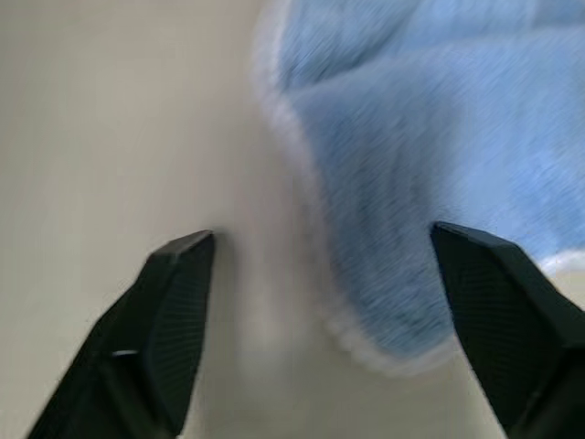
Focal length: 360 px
I need to know which of point x=291, y=159 and point x=162, y=301 is farther from the camera.
Answer:
point x=291, y=159
Can you tell if point x=341, y=177 is more than 60 millimeters away from the camera?
Answer:
Yes
For the log: distance between point x=558, y=144 and point x=291, y=159? [millimetres]
Answer:
89
Where along the depth axis is point x=558, y=144, counting from the camera? [millimetres]
Answer:
117
What's the 3D distance point x=373, y=382 to point x=341, y=177? [millimetres]
Answer:
57
Give the depth of point x=232, y=349 relative to the camera. [millimetres]
Answer:
97
Give me the range from the camera to point x=373, y=382. [millimetres]
Answer:
97
Camera-to-point x=245, y=289 range? [millimetres]
Answer:
100
